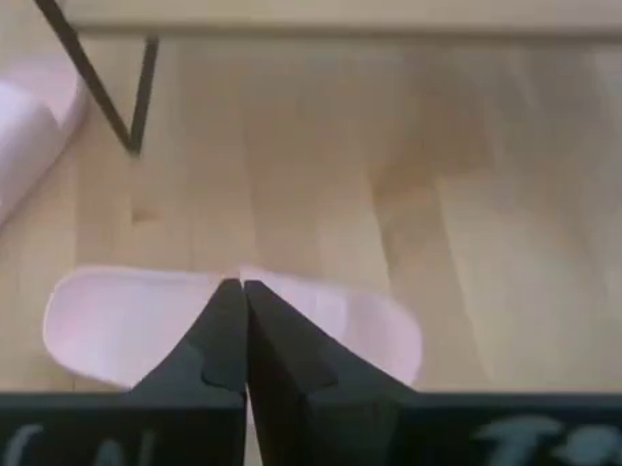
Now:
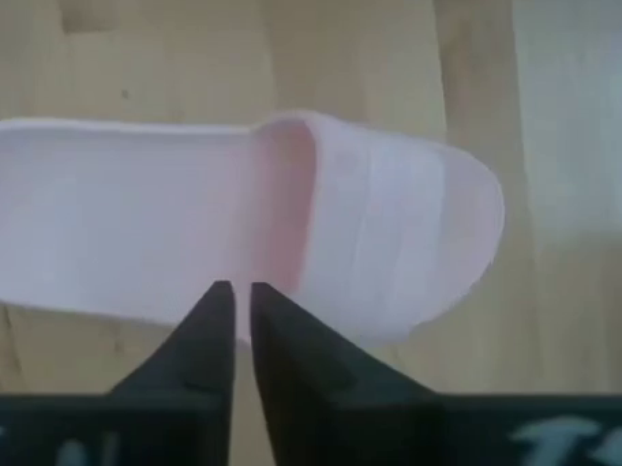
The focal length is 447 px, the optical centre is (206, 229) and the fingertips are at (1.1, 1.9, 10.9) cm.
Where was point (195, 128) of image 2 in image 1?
[199, 276]
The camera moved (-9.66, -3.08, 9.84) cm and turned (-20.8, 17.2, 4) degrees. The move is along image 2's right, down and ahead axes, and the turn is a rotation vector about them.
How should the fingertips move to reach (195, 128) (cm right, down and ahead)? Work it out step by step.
In image 1: (199, 276)
Lens distortion: small
With the camera's turn undone = (199, 276) rotated by (20.8, -17.2, -4) degrees = (54, 113)
Parallax in x = 54 - 195 = -141 px
Pixels from centre = 54 - 206 = -152 px
Depth = (focal length × move right - pixels from centre × move ahead) / parallax = (447 × (-9.66) - (-152) × 9.84) / (-141) = (-4318.02 - (-1495.68)) / (-141) = -2822.34 / (-141) = 20.0 cm
Right of the camera = (x - centre x) × depth / focal length = (195 - 206) × 20.0 / 447 = -0.5 cm
Down from the camera = (y - centre y) × depth / focal length = (128 - 229) × 20.0 / 447 = -4.5 cm
Offset = (right, down, depth) - fingertips = (-0.5, -4.5, 20.0) - (1.1, 1.9, 10.9) = (-1.6, -6.4, 9.1) cm
Between the fingers? no
